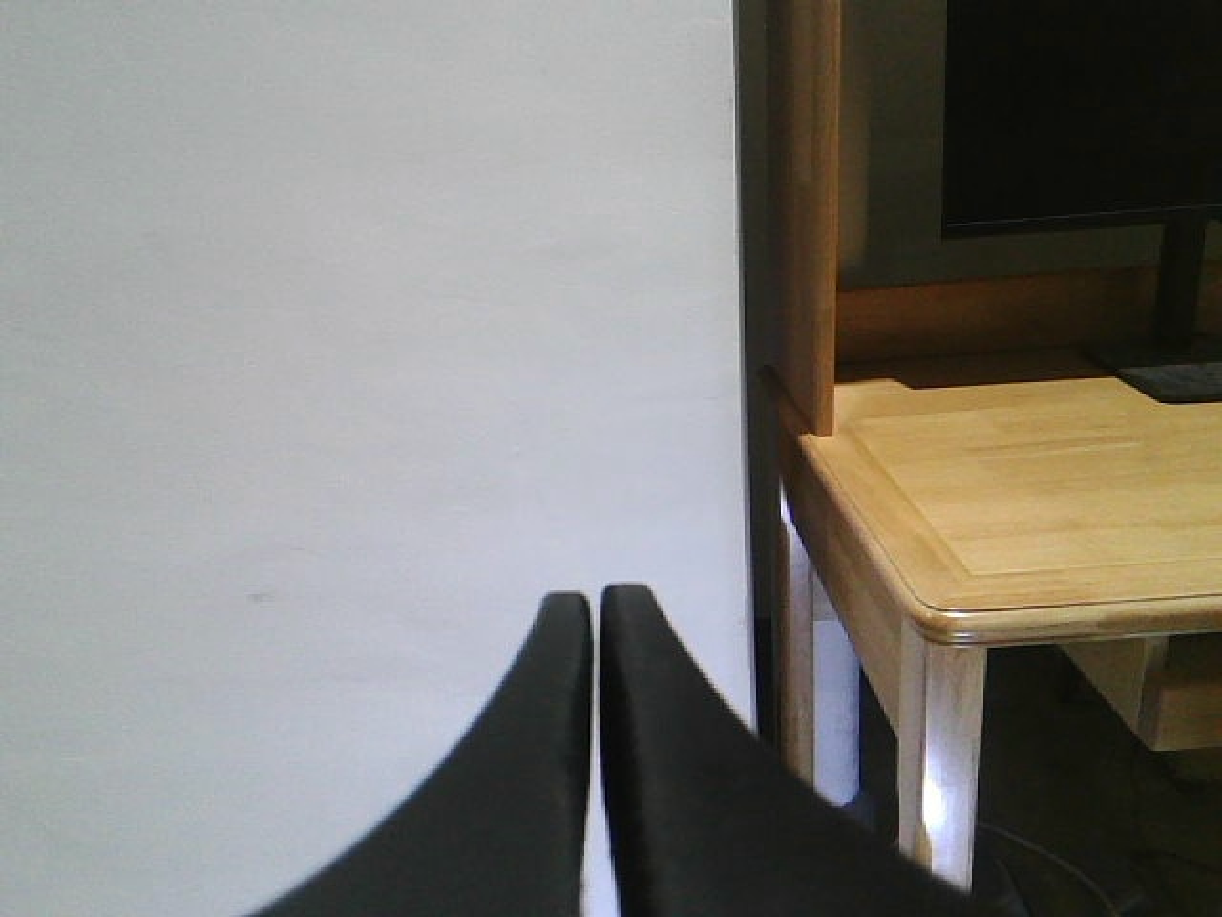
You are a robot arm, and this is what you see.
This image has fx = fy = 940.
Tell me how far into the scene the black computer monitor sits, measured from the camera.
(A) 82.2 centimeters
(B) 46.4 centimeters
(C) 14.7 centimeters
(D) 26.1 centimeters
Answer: (A) 82.2 centimeters
